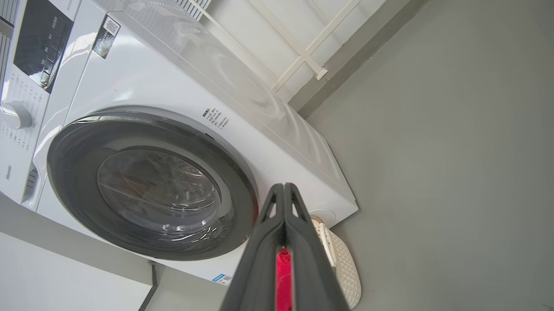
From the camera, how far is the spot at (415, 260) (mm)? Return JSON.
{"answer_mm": 471}
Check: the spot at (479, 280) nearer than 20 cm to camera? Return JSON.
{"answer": false}
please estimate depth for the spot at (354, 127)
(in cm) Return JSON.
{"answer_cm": 92.2}
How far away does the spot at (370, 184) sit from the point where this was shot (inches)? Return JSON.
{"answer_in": 27.1}
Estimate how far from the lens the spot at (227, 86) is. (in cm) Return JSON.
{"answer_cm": 50.1}
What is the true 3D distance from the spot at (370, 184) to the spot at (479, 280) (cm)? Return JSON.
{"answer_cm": 36.2}
